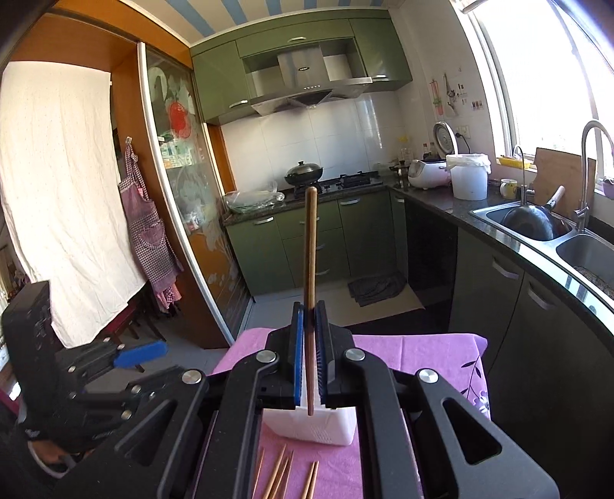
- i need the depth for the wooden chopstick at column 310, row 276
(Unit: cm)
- About 12.1 cm.
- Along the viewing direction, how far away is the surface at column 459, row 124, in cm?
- Close to 118.0 cm.
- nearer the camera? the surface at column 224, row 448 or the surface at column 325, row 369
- Closer: the surface at column 224, row 448
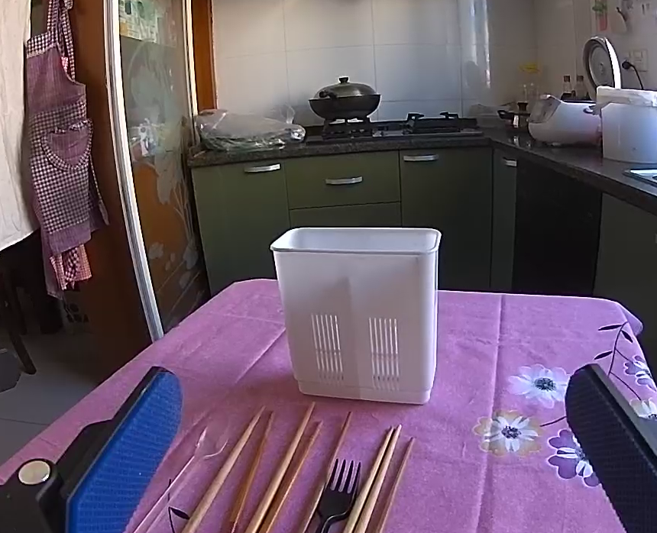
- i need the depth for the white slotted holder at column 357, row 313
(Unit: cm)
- About 40.3 cm.
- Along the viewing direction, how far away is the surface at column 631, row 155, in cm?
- Close to 112.9 cm.
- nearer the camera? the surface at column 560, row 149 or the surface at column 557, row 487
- Closer: the surface at column 557, row 487
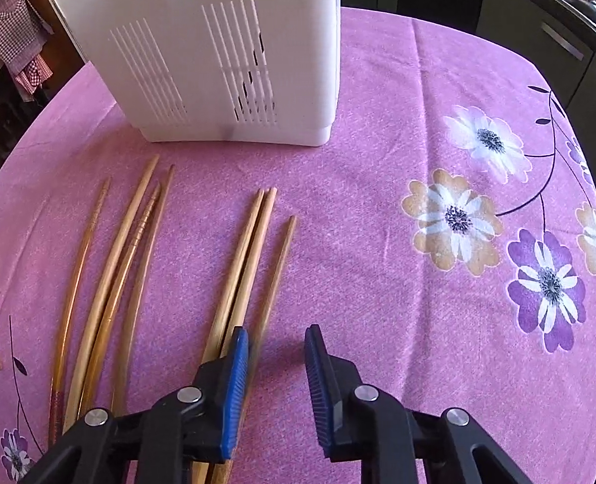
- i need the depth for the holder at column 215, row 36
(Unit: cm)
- About 11.0 cm.
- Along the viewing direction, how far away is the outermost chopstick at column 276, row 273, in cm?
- Close to 14.1 cm.
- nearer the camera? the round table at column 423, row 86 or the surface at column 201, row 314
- Closer: the surface at column 201, row 314
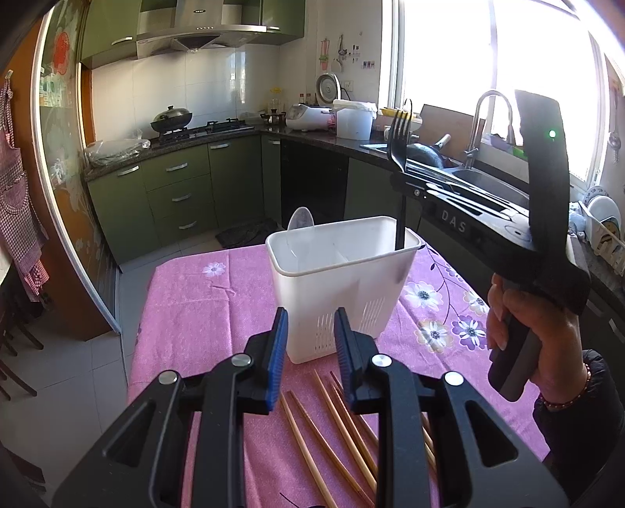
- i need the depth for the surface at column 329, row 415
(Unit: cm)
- About 22.4 cm.
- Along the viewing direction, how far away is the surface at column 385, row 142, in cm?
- Close to 114.5 cm.
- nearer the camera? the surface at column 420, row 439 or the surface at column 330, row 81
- Closer: the surface at column 420, row 439
